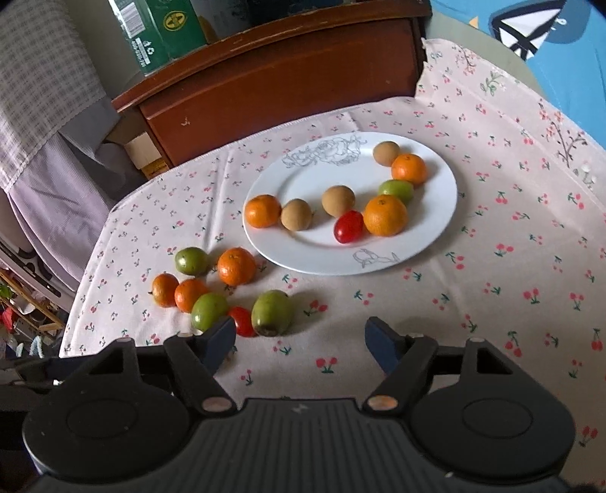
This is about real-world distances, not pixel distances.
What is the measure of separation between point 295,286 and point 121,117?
2.301 ft

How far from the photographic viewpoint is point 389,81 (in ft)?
1.16

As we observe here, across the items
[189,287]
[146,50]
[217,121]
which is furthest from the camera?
[217,121]

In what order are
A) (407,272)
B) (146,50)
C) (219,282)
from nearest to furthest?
(407,272), (219,282), (146,50)

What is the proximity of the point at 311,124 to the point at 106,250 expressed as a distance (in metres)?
0.35

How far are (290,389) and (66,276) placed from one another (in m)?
0.77

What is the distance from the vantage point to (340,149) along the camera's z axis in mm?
307

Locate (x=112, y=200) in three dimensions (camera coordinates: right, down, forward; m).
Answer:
(-0.423, -0.124, 0.527)

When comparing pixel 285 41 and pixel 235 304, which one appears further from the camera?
pixel 285 41

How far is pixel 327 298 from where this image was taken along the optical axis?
201 millimetres

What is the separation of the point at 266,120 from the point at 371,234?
0.918 ft

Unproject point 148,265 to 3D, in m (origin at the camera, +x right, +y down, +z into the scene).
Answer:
(-0.176, 0.012, 0.294)

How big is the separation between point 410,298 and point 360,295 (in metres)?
0.04

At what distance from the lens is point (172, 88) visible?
1.081 ft

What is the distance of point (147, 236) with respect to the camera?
33.4 centimetres

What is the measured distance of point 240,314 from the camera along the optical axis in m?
0.20

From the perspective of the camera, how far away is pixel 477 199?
21.7 centimetres

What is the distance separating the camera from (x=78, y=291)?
1.021 ft

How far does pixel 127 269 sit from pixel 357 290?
0.28 metres

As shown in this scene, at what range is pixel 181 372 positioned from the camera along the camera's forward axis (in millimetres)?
69

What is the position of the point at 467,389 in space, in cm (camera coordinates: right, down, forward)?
(4.2, 3.4, 5.6)

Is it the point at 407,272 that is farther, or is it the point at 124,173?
the point at 124,173

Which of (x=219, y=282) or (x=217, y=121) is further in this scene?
(x=217, y=121)
